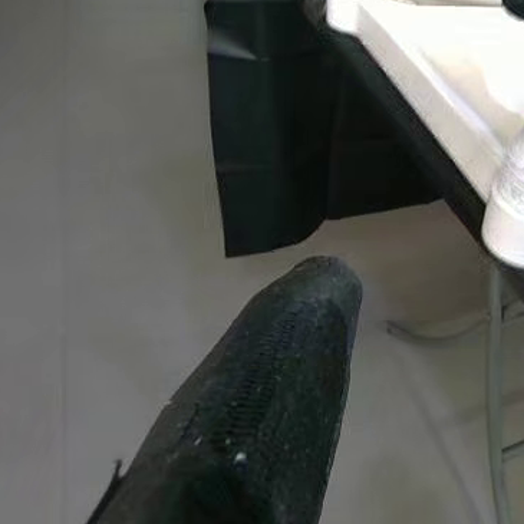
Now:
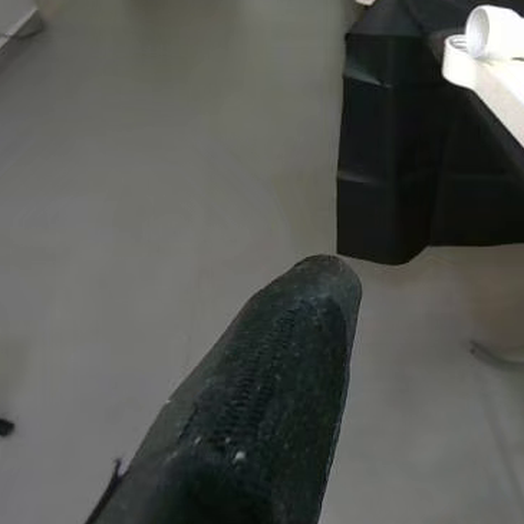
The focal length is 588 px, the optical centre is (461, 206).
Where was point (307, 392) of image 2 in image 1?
on the gripper
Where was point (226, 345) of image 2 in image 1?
on the gripper
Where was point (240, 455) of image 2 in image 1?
on the gripper
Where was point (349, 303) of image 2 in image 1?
on the gripper
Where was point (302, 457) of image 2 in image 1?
on the gripper
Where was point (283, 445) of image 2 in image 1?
on the gripper
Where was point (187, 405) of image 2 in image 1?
on the gripper
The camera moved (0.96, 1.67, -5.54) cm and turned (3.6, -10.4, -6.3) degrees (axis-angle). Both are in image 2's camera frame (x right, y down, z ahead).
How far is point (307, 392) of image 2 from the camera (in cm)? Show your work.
Same point in image 1: it moves with the camera, so can't triangulate
Estimated depth ≈ 7.1 cm
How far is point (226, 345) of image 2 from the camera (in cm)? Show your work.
Same point in image 1: it moves with the camera, so can't triangulate
Estimated depth ≈ 7.1 cm
